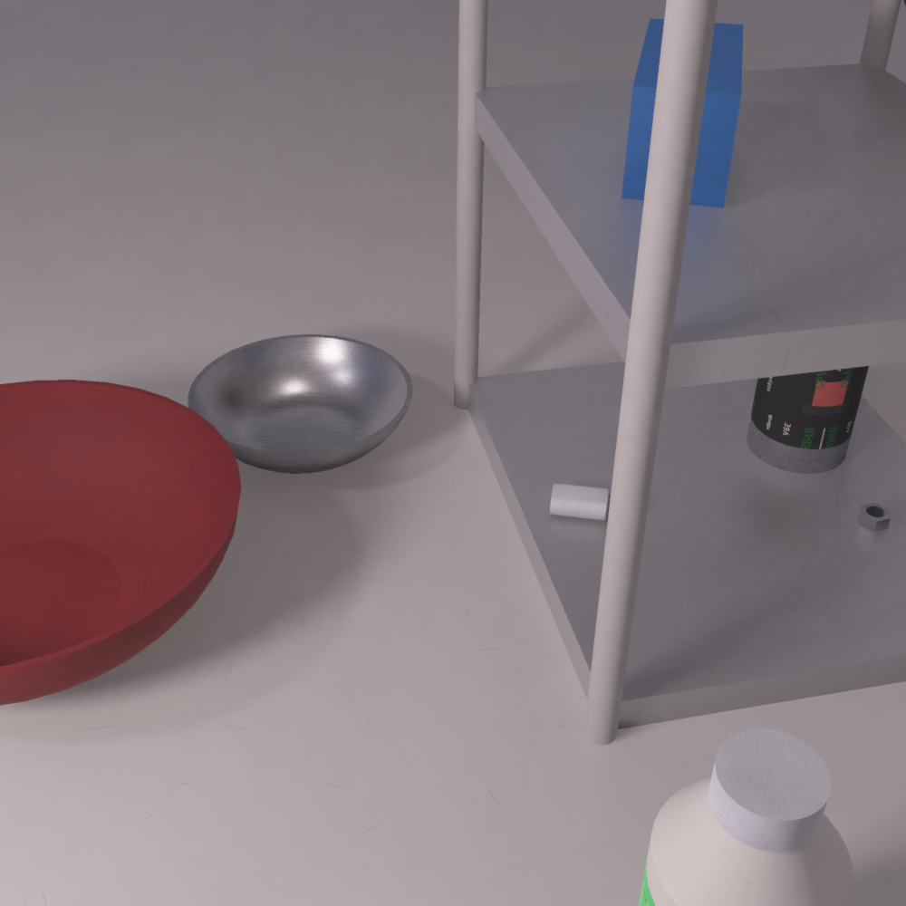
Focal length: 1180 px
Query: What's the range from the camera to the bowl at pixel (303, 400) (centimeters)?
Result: About 65.7 centimeters from the camera.
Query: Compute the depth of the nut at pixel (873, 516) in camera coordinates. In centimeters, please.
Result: Depth: 54.9 centimeters.
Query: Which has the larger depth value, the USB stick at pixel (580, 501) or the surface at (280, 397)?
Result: The surface at (280, 397), it's more distant.
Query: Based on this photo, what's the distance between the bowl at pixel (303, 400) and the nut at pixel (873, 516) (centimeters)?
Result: Around 30.5 centimeters, point to point.
